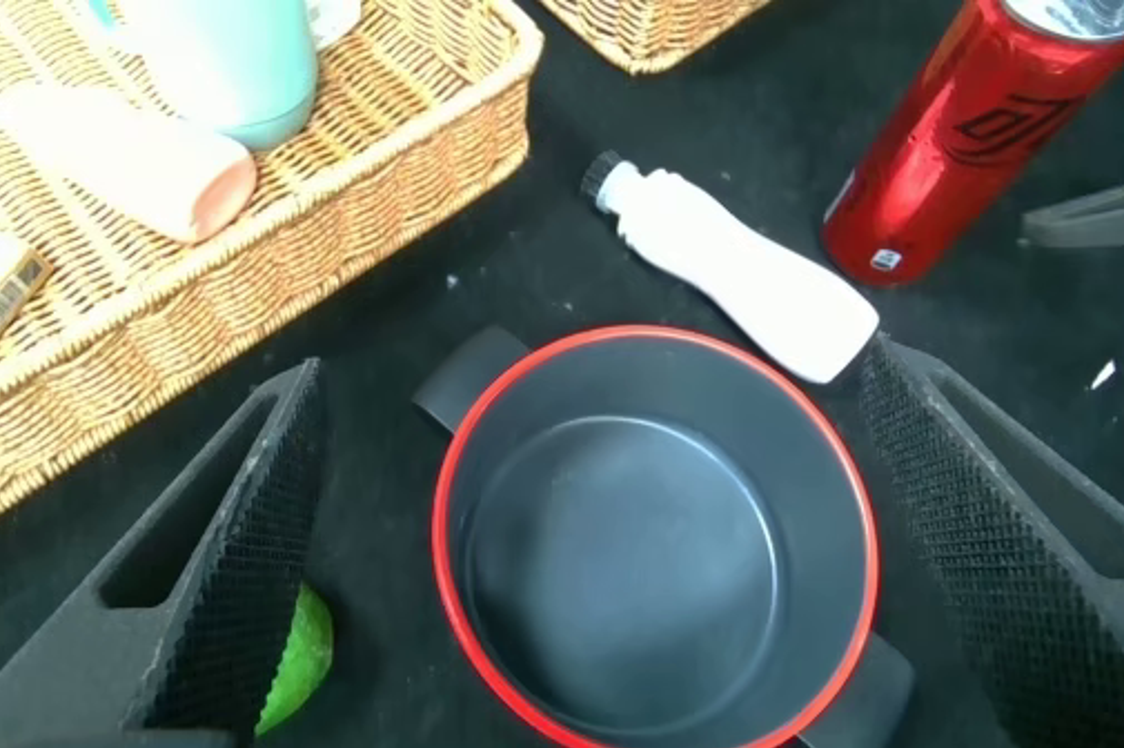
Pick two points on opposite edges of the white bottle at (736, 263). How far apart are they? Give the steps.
True size ≈ 14.8 cm
Edges: (602, 158), (854, 355)
Apparent size = √((854 - 602)² + (355 - 158)²) = 320 px
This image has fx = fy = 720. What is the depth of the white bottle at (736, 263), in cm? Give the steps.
Depth = focal length × true size / apparent size = 720 × 14.8 / 320 = 33.3 cm
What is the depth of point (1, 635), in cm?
26.6
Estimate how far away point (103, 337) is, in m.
0.255
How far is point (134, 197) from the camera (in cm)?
31.1
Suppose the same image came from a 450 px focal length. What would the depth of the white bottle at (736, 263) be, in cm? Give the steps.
Depth = focal length × true size / apparent size = 450 × 14.8 / 320 = 20.8 cm
